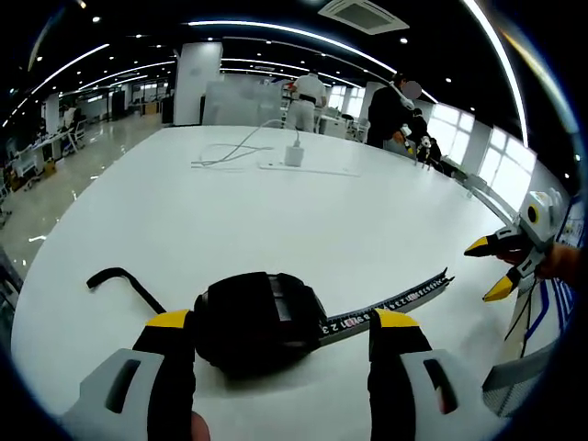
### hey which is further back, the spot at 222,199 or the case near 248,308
spot at 222,199

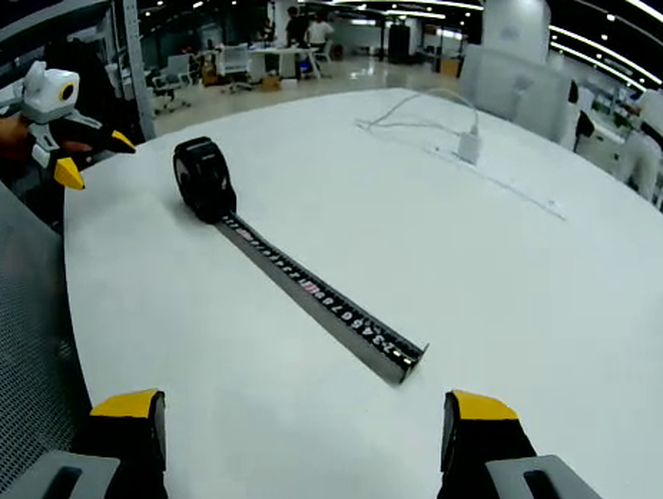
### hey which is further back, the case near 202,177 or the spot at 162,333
case near 202,177

